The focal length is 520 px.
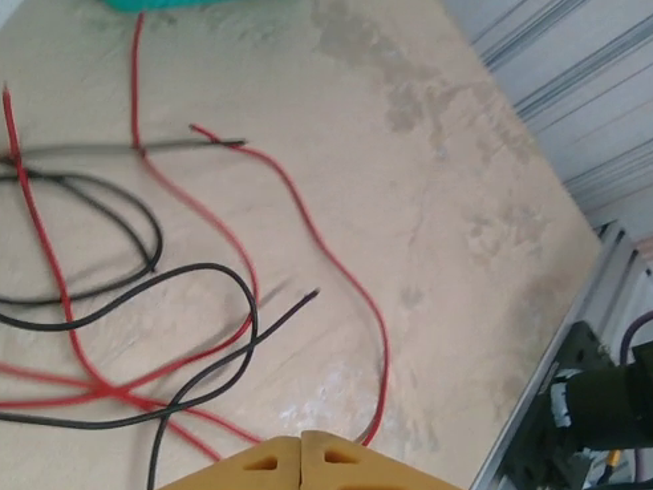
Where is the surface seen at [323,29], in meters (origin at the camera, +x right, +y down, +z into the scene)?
(-0.003, -0.180, 0.441)

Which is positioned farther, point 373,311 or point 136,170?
point 373,311

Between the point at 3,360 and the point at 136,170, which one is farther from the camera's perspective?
the point at 136,170

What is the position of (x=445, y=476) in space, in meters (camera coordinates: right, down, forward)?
(0.078, 0.153, 0.340)

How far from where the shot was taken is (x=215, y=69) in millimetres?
350

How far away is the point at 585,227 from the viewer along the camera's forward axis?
1.968 ft

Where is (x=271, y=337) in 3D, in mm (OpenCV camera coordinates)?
(-32, 54, 298)

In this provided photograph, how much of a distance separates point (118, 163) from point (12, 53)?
78mm

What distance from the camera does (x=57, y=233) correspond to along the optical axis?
246mm

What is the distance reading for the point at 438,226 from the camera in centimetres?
43.5

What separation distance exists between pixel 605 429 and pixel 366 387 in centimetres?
19.9

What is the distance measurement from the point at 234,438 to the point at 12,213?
156mm

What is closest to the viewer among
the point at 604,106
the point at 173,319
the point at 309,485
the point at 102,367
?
the point at 309,485

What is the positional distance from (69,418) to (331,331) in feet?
0.528

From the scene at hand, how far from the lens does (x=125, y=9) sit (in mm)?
313

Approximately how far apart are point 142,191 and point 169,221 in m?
0.022

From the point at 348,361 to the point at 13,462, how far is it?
0.626 ft

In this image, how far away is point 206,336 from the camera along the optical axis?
0.274 metres

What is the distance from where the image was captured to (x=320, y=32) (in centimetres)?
43.7

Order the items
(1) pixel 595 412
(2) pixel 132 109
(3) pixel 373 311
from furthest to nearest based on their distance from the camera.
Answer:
(1) pixel 595 412
(3) pixel 373 311
(2) pixel 132 109

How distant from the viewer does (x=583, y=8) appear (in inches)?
23.10

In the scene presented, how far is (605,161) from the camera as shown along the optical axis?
25.11 inches

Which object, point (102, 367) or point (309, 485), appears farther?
point (102, 367)
